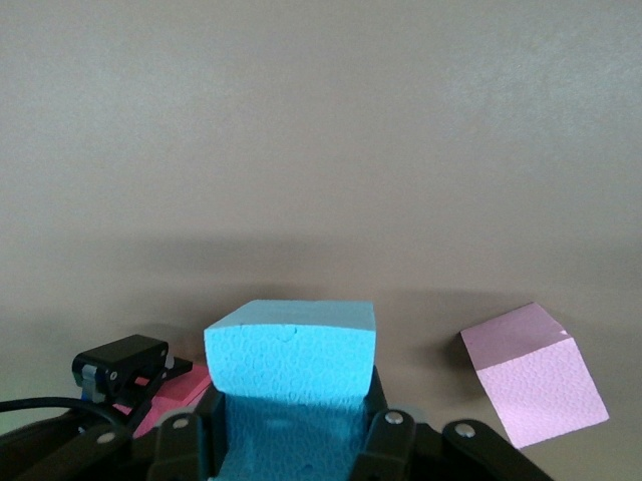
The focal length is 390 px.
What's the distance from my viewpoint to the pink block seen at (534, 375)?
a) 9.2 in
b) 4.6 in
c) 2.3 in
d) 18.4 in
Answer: a)
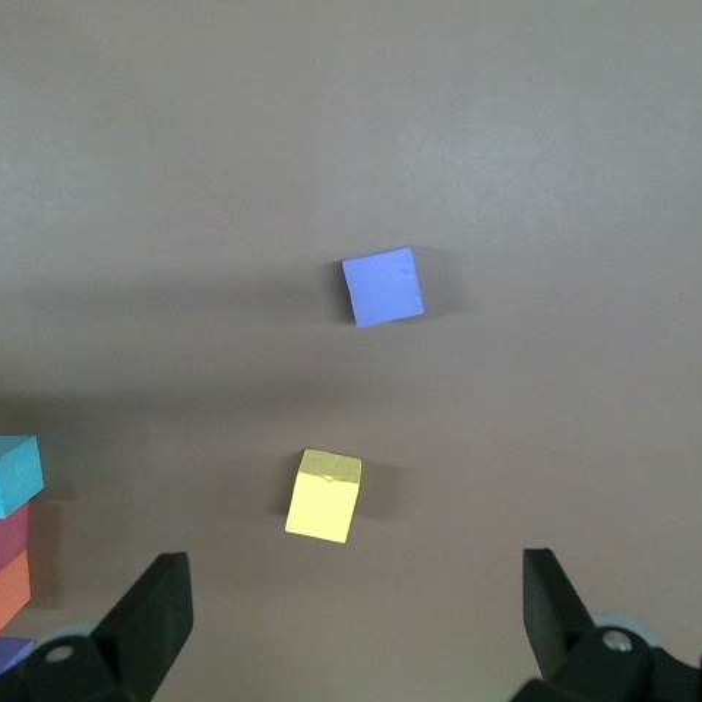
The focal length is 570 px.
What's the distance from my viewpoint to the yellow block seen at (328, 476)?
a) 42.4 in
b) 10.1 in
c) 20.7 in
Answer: c)
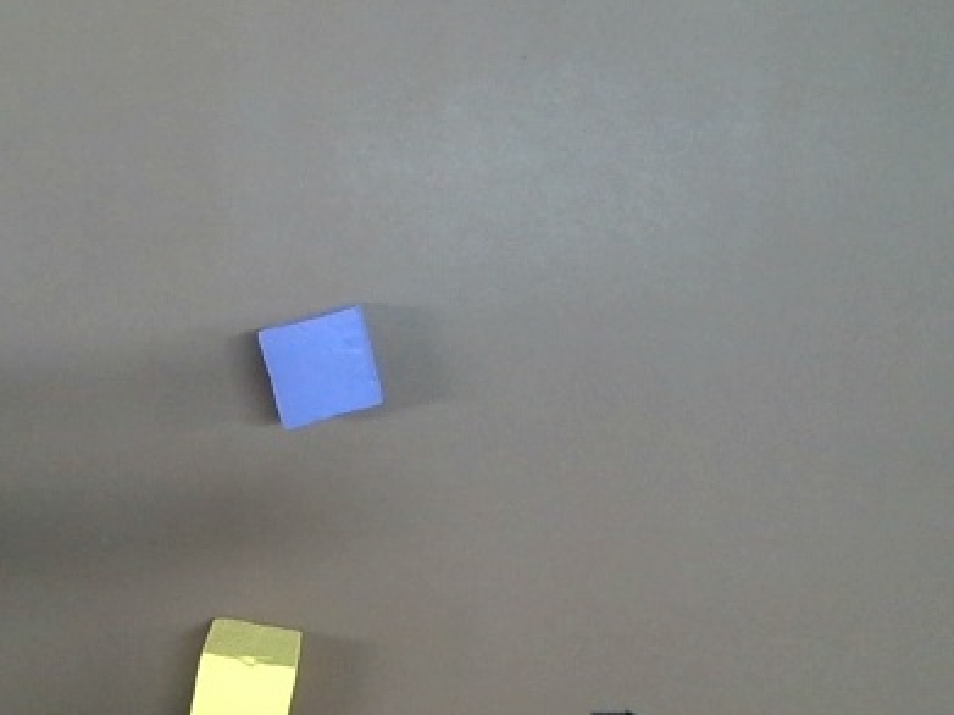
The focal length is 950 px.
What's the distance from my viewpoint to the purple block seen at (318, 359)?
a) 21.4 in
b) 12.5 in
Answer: a)
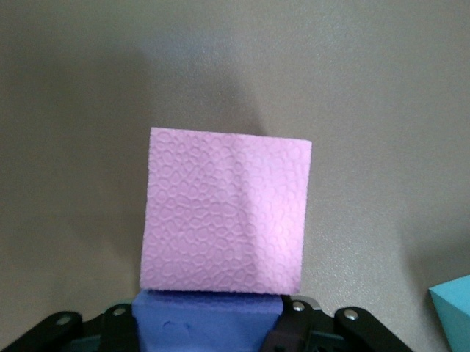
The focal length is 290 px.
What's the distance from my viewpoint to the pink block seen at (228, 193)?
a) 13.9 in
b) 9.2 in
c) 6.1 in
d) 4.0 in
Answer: d)
